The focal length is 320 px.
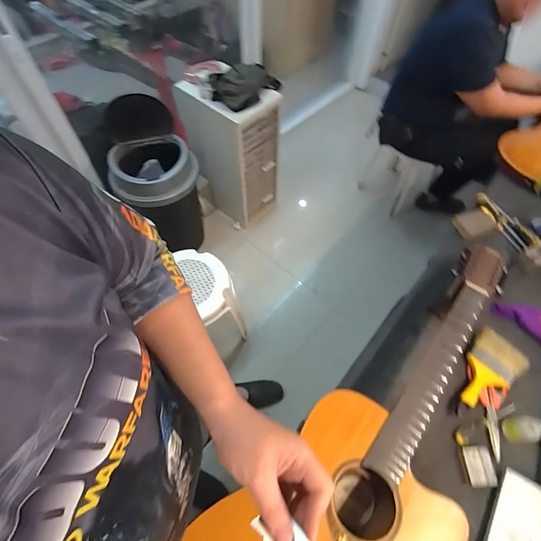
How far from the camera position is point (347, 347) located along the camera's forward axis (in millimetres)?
1581

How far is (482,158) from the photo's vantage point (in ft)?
5.444

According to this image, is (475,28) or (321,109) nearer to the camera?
(475,28)

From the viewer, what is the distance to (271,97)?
138.7cm

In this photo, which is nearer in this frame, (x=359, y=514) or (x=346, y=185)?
(x=359, y=514)

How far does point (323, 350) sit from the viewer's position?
1609 mm

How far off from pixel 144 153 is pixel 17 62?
0.518m

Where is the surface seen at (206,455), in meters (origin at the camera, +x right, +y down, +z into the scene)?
(-0.266, 0.765, 1.326)

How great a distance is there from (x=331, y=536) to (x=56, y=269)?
21.53 inches

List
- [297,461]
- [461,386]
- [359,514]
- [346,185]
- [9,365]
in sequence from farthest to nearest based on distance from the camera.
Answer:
[346,185] → [461,386] → [359,514] → [297,461] → [9,365]

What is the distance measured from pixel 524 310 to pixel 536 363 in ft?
0.432

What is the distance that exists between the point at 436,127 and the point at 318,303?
103.4cm

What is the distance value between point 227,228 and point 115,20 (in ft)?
3.520

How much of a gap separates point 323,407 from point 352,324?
1.082 m

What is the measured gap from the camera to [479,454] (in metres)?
0.629

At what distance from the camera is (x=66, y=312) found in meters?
0.208

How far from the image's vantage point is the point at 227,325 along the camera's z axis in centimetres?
125.3

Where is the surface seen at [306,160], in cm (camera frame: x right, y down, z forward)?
(25.1, -75.5, 218.2)

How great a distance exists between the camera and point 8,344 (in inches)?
7.04

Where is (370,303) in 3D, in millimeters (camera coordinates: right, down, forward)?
(512, 165, 1616)

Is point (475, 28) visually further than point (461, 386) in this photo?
Yes

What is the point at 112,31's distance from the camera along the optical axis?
1.389 m

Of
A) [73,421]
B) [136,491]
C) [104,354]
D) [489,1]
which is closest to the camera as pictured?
[73,421]
